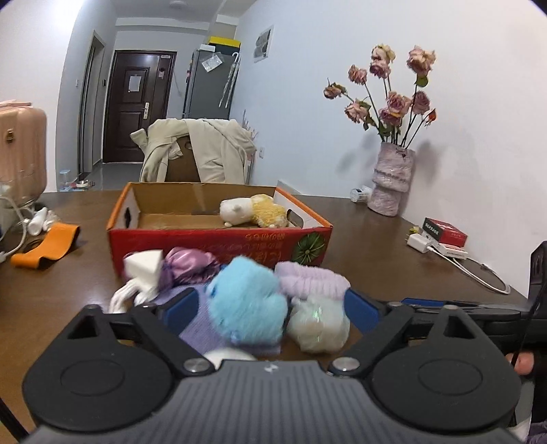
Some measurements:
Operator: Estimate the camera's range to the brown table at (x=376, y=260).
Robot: 47.4 centimeters
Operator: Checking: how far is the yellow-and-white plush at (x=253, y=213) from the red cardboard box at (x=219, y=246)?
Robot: 18.6 centimeters
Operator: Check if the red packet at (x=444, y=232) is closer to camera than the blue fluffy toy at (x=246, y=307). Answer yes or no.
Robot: no
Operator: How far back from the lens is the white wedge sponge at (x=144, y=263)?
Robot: 23.3 centimeters
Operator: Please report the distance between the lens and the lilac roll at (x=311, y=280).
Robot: 29.9 centimeters
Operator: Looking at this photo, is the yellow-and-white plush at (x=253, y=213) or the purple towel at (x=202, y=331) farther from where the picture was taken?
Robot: the yellow-and-white plush
